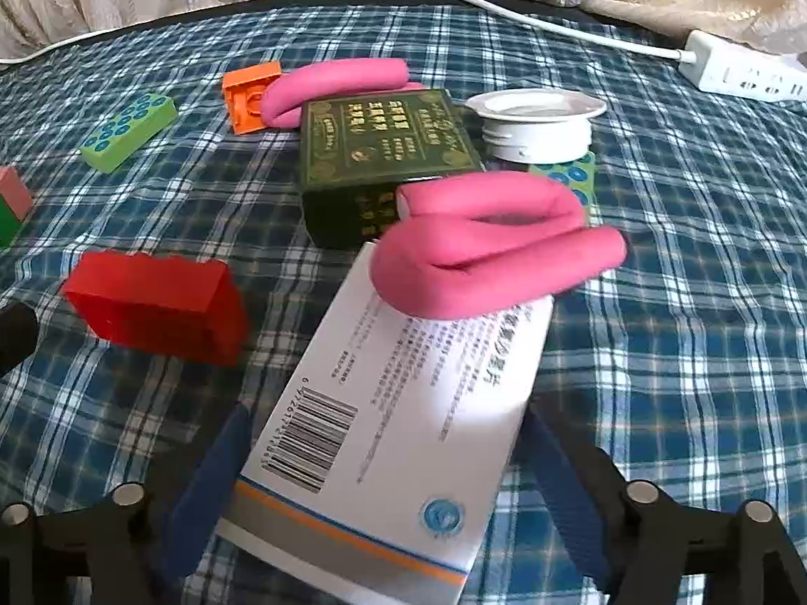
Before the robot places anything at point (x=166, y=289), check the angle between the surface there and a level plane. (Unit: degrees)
1°
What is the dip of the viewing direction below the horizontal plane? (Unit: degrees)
57°
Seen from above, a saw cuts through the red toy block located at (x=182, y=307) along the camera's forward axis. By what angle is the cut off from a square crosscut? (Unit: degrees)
6°
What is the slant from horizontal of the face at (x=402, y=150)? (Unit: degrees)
1°
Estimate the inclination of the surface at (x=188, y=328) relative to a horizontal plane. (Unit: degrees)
82°
